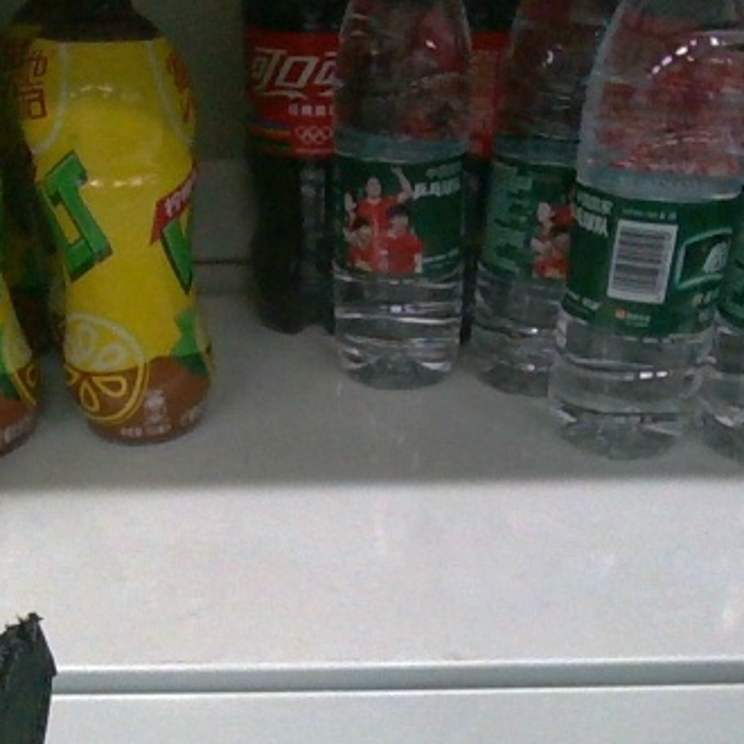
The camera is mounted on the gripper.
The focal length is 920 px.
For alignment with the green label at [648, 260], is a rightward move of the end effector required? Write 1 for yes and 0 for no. 1
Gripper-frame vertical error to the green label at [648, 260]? down by 46 millimeters
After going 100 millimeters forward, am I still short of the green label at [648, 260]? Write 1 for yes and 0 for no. 1
